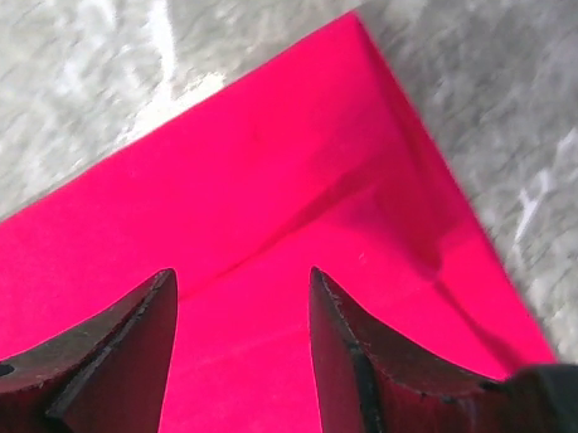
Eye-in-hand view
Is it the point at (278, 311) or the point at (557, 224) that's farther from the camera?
the point at (278, 311)

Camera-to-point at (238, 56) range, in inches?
7 inches

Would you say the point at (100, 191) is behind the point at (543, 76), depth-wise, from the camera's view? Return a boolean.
true

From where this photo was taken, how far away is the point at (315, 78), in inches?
7 inches

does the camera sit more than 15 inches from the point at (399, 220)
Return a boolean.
false

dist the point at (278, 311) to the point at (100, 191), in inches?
4 inches

